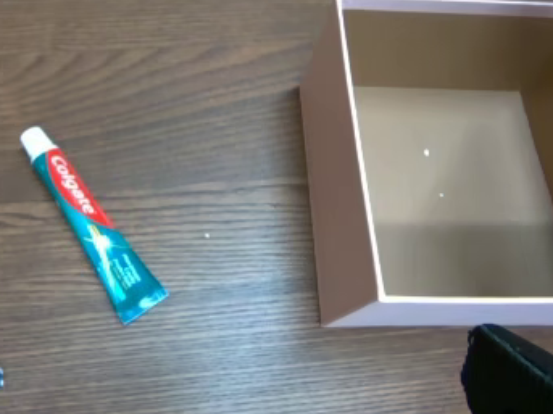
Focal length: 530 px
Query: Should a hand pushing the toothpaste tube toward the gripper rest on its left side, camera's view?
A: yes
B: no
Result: A
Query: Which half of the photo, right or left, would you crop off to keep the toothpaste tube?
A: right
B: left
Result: A
